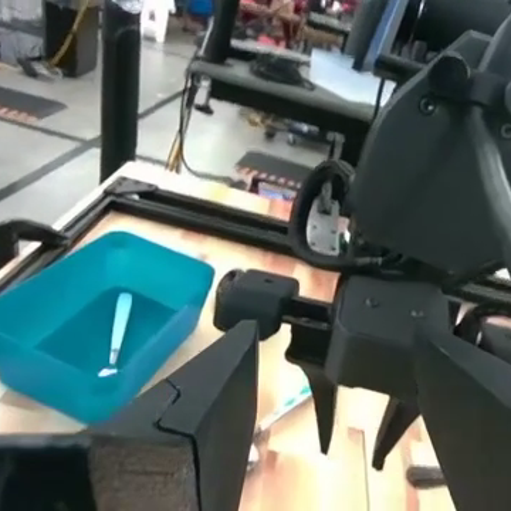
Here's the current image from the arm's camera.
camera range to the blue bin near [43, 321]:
454 mm
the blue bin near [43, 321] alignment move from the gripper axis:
left: 261 mm; down: 157 mm
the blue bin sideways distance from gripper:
left: 261 mm
